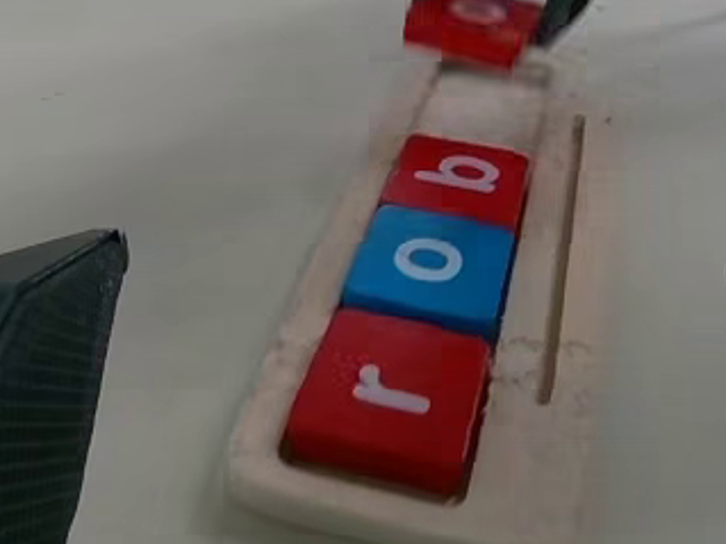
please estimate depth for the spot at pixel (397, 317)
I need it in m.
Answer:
0.171 m
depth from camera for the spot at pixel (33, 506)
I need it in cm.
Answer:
7.6 cm
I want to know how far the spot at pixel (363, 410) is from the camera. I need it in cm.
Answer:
15.4 cm
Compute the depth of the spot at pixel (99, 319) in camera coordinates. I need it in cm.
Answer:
9.4 cm
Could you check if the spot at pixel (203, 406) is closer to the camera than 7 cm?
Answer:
No
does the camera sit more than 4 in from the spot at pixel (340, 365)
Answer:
Yes
